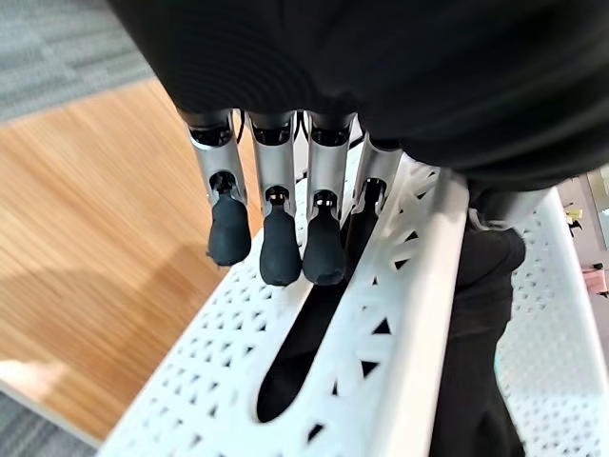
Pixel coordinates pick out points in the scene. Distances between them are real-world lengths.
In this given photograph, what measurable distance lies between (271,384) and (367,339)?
54 mm

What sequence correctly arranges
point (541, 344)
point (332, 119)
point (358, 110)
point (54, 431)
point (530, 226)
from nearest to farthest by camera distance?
point (358, 110) → point (332, 119) → point (530, 226) → point (541, 344) → point (54, 431)

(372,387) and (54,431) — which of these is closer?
(372,387)

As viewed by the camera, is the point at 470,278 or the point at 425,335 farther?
the point at 470,278

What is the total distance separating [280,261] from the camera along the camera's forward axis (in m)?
0.101

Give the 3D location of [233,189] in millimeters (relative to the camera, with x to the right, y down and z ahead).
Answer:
(-29, -21, 111)

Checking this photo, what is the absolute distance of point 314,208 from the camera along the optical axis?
122mm

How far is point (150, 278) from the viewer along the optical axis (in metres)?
0.280

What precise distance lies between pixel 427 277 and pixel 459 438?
74 mm

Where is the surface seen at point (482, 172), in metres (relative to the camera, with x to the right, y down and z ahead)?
(0.035, -0.015, 0.060)

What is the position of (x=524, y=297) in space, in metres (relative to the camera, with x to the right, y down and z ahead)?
(0.126, 0.030, 0.176)

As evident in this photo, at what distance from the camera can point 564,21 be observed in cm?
3.8

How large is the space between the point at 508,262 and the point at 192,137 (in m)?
0.171

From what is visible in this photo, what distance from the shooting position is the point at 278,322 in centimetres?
11.5

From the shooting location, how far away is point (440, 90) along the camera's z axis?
45 millimetres

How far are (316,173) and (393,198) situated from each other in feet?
0.103

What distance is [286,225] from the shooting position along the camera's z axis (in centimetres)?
12.1

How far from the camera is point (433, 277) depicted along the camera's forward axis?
0.222 ft

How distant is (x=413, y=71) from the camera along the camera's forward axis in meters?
0.043

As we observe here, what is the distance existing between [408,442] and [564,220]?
5.73 inches

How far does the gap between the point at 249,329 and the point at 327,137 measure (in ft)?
0.288

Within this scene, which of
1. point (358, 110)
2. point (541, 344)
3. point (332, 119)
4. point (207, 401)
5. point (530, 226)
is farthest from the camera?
point (541, 344)
